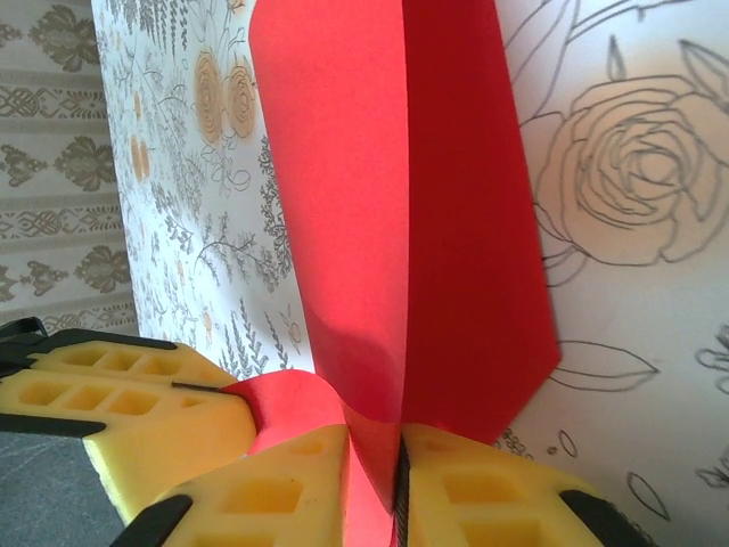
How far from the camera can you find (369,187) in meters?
0.107

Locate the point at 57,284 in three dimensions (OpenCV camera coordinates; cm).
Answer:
(-41.0, 1.5, 58.1)

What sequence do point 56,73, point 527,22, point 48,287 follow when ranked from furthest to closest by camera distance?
point 48,287
point 56,73
point 527,22

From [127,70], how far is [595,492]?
409mm

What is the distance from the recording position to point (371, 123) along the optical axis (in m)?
0.102

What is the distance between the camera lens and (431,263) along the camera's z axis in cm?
9.1

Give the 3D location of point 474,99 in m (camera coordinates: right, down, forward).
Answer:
(0.019, -0.031, 0.080)

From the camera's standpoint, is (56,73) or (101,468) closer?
(101,468)

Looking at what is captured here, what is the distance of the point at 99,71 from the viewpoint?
0.539 m

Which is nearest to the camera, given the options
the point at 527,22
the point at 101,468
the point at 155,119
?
the point at 527,22

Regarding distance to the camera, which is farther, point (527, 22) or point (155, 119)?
point (155, 119)

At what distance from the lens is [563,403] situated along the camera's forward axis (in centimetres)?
7.7

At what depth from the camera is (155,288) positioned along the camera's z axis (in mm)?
405

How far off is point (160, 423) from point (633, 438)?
0.102 m

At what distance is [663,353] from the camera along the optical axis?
6.2 cm

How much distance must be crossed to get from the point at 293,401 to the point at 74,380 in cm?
6.0

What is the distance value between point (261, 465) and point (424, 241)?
51mm

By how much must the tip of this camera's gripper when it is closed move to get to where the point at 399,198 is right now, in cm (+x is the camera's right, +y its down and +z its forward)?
(0.6, -5.2, 0.6)

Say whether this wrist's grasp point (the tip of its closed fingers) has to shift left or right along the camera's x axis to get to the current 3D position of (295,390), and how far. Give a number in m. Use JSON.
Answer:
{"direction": "left", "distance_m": 0.022}

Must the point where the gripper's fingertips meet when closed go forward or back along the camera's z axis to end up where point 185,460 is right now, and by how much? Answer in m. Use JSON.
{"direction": "forward", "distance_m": 0.020}

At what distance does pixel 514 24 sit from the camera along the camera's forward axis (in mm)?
72

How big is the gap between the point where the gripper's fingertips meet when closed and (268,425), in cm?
4.8

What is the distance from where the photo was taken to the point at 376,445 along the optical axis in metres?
0.087

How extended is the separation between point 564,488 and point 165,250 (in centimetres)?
33.1

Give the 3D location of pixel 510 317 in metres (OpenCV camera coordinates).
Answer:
(0.027, 0.008, 0.084)

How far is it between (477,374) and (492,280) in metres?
0.019

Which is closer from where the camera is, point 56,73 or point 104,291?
point 56,73
